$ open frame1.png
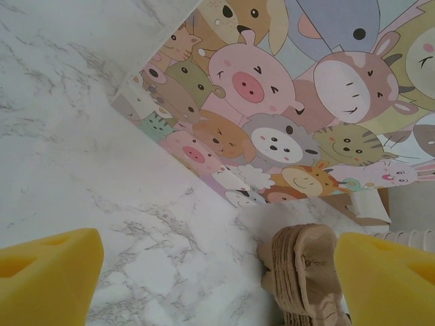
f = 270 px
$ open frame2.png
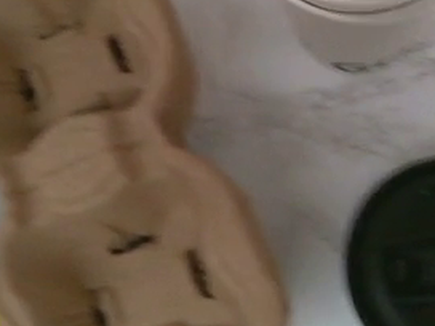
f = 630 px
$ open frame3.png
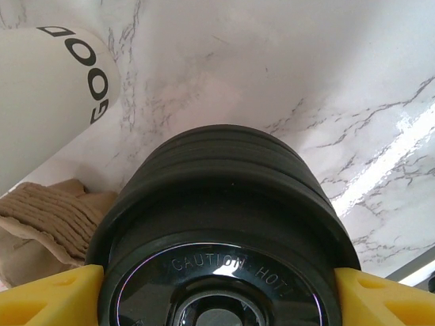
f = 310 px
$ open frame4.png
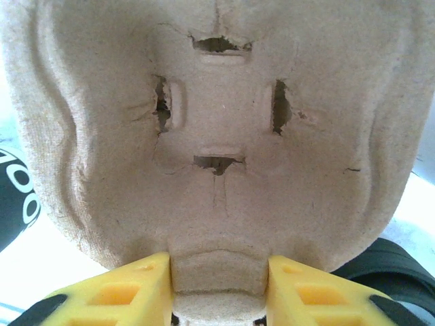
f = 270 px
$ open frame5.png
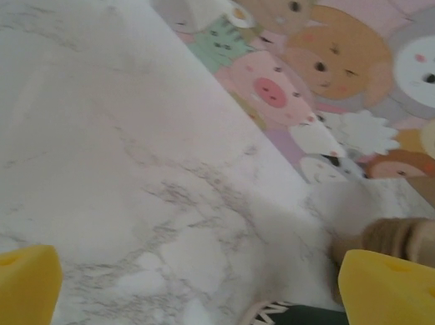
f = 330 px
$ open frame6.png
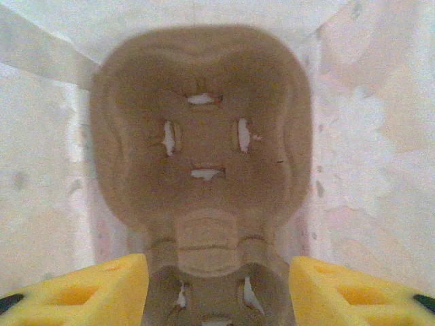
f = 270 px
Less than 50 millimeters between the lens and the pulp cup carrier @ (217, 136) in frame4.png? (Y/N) N.
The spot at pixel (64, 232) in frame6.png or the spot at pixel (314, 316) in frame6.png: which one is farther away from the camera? spot at pixel (64, 232) in frame6.png
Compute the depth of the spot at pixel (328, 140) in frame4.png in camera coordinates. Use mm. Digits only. 87
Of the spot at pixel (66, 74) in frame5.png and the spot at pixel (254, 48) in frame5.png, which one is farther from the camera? spot at pixel (254, 48) in frame5.png
